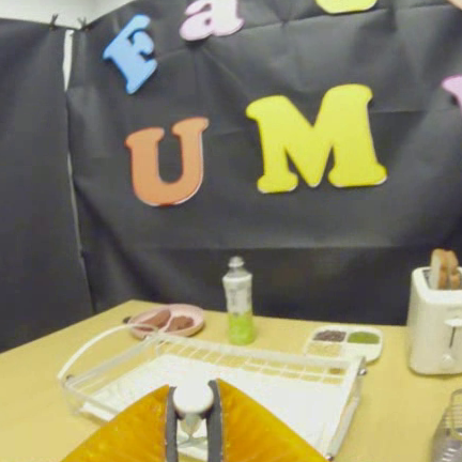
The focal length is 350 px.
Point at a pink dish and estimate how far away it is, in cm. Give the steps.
Pixel: (165, 321)
Edge pixels: (124, 322), (204, 319)
Size in pixels = √((204 - 124)² + (322 - 319)²) = 80 px
Real size ≈ 20.3 cm
Depth = focal length × real size / size in pixels = 350 × 20.3 / 80 = 88.8 cm
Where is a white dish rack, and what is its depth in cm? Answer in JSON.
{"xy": [250, 376], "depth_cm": 54.2}
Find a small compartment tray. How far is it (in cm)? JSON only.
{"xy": [347, 341], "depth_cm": 67.7}
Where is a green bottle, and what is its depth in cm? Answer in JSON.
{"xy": [237, 301], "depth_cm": 72.3}
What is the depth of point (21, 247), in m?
1.062
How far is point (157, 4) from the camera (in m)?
0.999
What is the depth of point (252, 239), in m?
0.960
